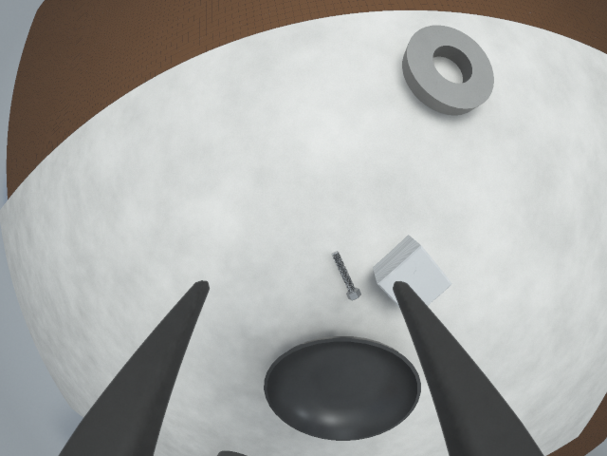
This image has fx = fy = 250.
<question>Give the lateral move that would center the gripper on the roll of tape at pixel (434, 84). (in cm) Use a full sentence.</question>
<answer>Taken left-right from the claw, the roll of tape is located 9.1 cm right.</answer>
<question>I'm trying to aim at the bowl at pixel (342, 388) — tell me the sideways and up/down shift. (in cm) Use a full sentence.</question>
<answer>In the wrist camera view, aligning the jaws with the bowl takes a move of 3.8 cm right and 17.2 cm down.</answer>
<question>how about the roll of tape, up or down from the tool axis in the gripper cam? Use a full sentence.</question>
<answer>The gripper, to aim squarely at the roll of tape, must move in the image up.</answer>
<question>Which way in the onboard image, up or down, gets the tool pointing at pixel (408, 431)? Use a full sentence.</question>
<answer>Going by the hand-eye camera, the hand must shift toward pixel (408, 431) down.</answer>
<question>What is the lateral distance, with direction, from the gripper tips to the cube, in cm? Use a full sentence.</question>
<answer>The arm's lateral step to align the jaws with the cube is 6.7 cm right.</answer>
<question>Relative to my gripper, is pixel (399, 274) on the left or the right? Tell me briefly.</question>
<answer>Pixel (399, 274) is positioned to the gripper's right.</answer>
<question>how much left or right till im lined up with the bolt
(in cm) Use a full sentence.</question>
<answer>The TCP must translate sideways to align with the bolt, by 3.3 cm right.</answer>
